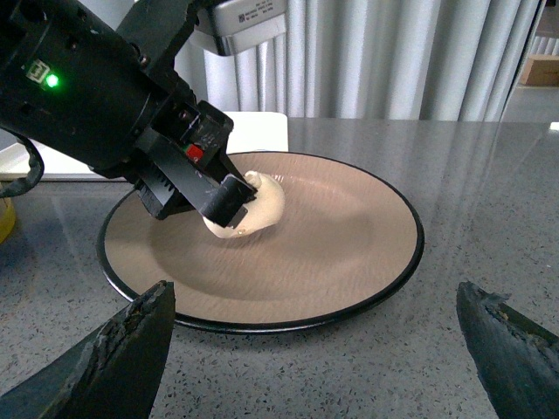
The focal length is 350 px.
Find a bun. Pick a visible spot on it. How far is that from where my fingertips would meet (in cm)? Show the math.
Where the fingertips would meet: at (307, 291), depth: about 10.0 cm
Bun: at (259, 205), depth: about 23.0 cm
Forward = object depth - fingertip depth = 23.0 - 10.0 = 13.0 cm
Right of the fingertips: about -2.1 cm
Down from the fingertips: about -2.8 cm
Straight-line distance = sqrt(forward^2 + right^2 + down^2) = sqrt(13.0^2 + (-2.1)^2 + (-2.8)^2) = 13.5 cm
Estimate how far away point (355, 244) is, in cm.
25.6
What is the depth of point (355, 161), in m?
0.47
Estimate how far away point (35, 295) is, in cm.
24.5
